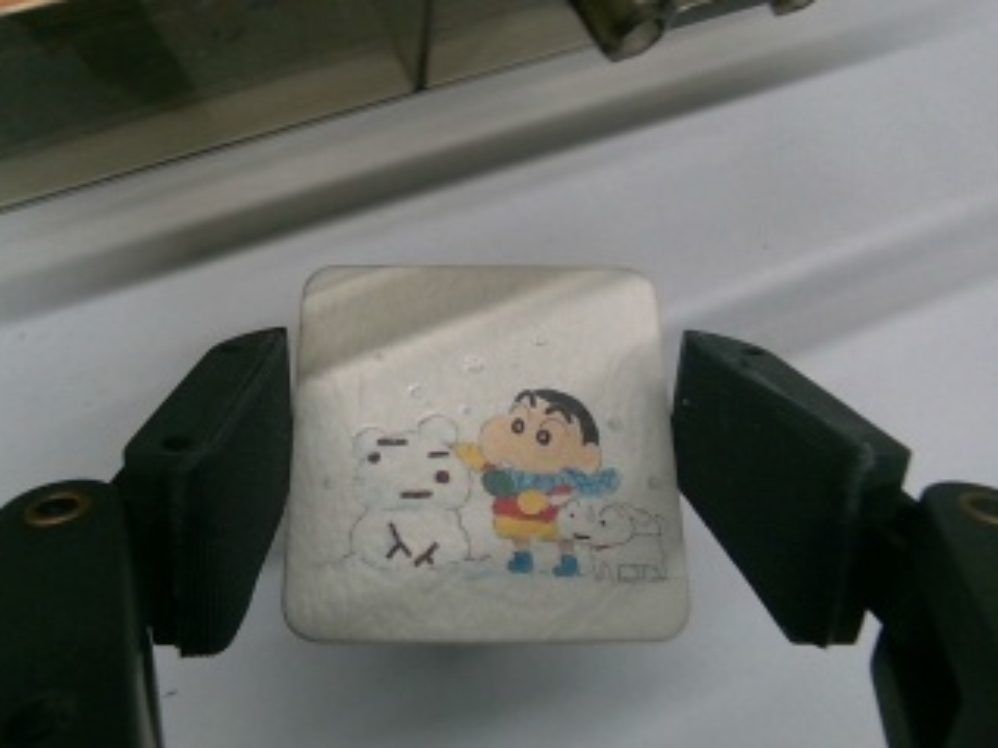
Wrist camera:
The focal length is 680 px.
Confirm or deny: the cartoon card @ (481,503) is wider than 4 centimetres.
yes

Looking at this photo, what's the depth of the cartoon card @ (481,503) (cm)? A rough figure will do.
9 centimetres or so.

